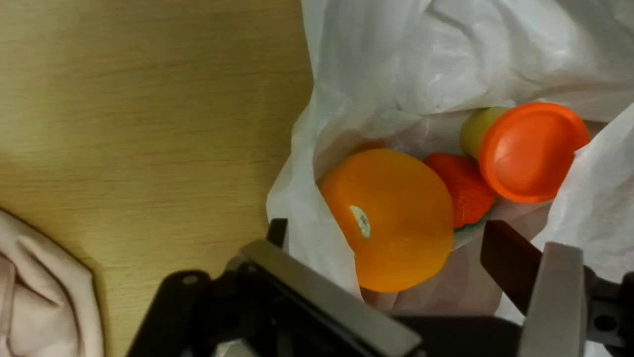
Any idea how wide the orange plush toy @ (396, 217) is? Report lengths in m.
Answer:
Approx. 0.059 m.
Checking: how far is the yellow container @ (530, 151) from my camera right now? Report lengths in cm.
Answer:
Approx. 18.5 cm.
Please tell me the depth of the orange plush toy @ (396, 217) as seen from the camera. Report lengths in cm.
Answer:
Approx. 18.4 cm.
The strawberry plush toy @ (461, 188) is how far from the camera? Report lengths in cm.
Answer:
Approx. 20.9 cm.
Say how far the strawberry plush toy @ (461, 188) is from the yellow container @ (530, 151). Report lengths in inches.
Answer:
Approx. 1.6 in.
